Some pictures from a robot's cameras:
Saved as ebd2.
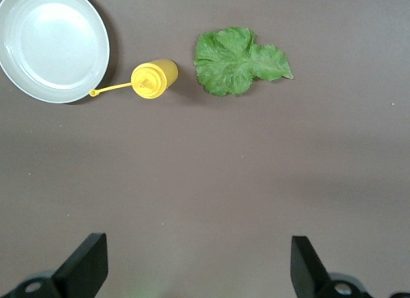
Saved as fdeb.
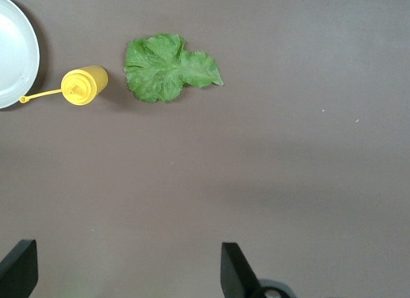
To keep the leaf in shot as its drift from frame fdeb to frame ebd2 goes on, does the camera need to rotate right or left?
Right.
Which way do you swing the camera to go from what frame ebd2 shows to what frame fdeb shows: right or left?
Right.
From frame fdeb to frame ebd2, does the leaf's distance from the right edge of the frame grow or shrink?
Shrink.
